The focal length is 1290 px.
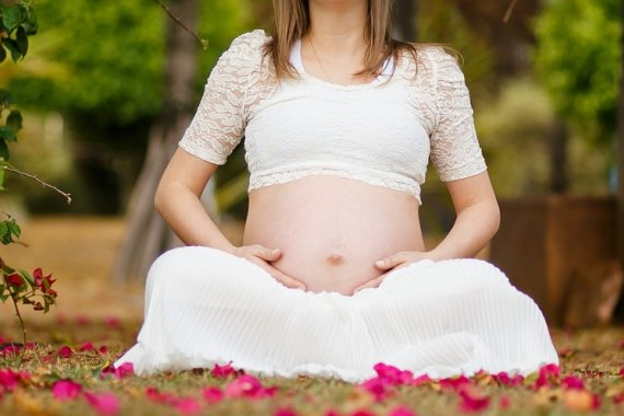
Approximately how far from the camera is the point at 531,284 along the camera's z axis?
7.37 meters

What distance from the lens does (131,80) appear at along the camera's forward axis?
20262mm

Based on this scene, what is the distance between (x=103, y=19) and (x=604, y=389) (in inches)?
678

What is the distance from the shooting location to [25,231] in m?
16.6

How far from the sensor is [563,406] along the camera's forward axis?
9.45 ft

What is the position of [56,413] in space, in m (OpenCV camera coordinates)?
(-0.52, 0.42, 2.66)

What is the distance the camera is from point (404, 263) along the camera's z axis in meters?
3.74

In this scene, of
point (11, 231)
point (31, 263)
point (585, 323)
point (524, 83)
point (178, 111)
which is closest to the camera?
point (11, 231)

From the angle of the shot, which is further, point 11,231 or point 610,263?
point 610,263

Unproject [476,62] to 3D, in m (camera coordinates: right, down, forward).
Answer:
(1.41, -1.24, 11.03)

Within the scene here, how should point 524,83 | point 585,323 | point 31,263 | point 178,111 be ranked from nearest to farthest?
point 585,323 → point 178,111 → point 31,263 → point 524,83

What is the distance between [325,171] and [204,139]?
0.42 m

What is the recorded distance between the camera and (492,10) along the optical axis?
2474cm

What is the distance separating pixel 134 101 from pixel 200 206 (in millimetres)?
16650

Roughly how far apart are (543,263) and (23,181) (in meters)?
12.0

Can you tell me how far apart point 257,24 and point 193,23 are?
390 inches

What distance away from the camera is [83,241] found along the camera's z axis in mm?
15662

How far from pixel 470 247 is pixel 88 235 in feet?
41.8

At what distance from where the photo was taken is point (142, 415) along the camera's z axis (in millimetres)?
2654

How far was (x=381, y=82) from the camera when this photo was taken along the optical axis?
4071 millimetres

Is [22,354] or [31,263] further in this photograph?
[31,263]

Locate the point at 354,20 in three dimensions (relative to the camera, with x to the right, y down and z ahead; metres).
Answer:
(0.14, -0.61, 4.16)

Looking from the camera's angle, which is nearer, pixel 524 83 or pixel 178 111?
pixel 178 111
